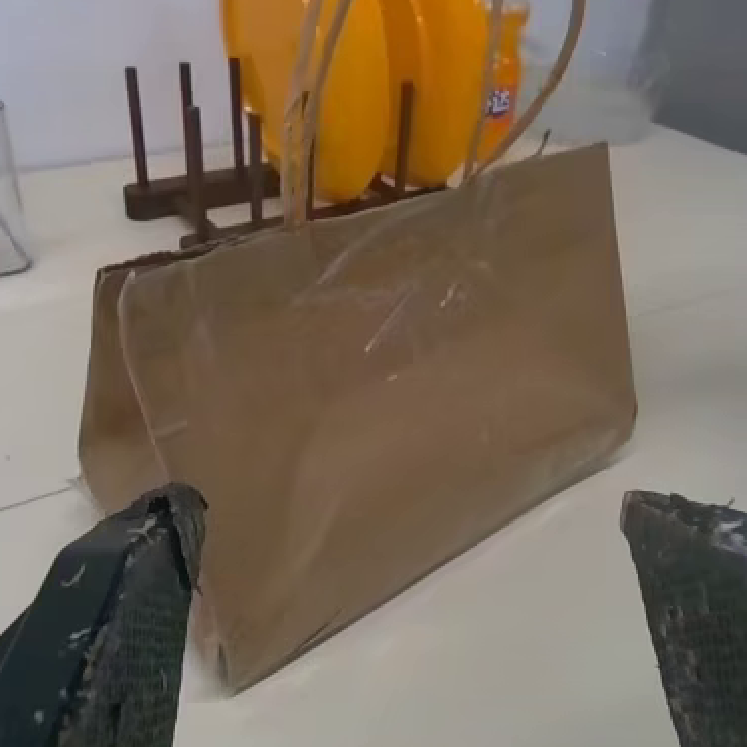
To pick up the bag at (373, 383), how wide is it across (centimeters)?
13.0
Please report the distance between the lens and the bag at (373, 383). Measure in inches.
10.2
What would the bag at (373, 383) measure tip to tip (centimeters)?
21.9
